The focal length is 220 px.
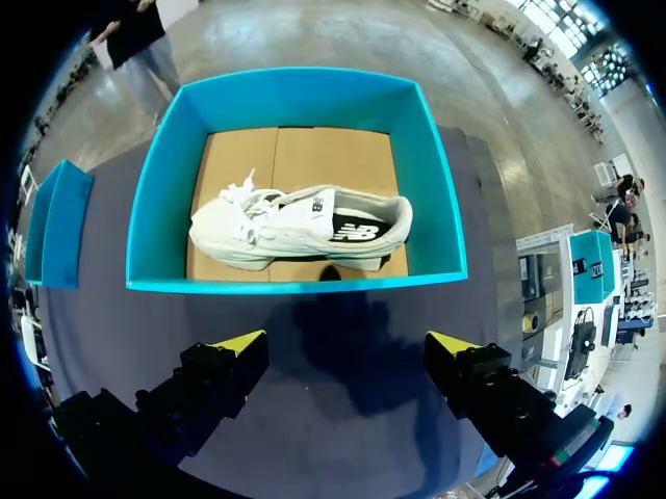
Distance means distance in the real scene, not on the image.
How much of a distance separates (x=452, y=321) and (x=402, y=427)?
0.721ft

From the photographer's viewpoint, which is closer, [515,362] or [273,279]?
[273,279]

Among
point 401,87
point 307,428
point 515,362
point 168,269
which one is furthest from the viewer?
point 515,362

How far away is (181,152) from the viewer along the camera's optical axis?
9.22 inches

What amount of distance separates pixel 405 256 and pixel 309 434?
0.341 m

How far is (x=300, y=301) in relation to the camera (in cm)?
30.6

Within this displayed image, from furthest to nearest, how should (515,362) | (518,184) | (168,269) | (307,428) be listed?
(518,184), (515,362), (307,428), (168,269)

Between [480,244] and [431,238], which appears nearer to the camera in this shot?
[431,238]

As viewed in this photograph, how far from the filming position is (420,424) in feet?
1.000

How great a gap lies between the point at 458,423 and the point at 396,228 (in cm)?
43.5

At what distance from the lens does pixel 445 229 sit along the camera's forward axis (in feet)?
0.770

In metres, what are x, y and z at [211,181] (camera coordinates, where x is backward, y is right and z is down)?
(-0.298, -0.226, -0.124)

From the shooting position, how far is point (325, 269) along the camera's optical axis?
314 mm

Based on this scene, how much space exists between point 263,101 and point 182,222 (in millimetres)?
229

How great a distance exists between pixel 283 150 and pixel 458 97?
2281 millimetres

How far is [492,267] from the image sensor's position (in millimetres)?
378

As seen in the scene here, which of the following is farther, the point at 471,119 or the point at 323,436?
the point at 471,119

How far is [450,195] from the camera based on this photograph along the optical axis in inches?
8.67

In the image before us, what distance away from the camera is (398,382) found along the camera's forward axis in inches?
12.27

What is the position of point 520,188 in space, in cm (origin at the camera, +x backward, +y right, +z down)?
(-152.9, 164.6, -63.8)

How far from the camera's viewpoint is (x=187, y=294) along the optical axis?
274 millimetres

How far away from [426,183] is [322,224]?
158 mm

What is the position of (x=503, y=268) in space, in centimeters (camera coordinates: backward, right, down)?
(-38.9, 33.8, 2.8)
